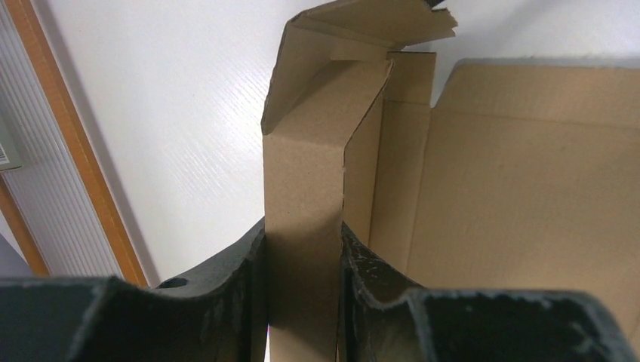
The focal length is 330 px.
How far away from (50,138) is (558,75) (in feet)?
1.395

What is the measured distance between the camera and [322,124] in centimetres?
9.7

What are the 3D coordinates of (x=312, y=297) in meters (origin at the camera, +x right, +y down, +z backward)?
(-0.002, 0.038, -0.108)

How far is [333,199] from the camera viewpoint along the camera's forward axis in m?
0.096

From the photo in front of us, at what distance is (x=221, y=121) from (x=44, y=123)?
20.4 cm

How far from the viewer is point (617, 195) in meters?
0.173

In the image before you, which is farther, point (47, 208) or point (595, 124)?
point (47, 208)

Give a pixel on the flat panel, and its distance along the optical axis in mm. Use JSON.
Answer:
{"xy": [528, 196], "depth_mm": 190}

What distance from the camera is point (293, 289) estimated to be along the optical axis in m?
0.110

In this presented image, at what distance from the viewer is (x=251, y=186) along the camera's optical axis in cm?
26.8

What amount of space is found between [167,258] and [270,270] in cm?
26.5

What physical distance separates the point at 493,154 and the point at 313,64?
135mm

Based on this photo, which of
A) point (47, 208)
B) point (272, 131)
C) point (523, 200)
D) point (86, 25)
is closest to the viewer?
point (272, 131)

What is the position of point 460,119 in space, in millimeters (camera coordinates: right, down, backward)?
(84, -38, -193)

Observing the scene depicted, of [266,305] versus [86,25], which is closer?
[266,305]

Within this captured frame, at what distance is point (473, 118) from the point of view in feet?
0.625

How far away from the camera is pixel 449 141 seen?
199 mm

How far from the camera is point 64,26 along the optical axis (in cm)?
28.9
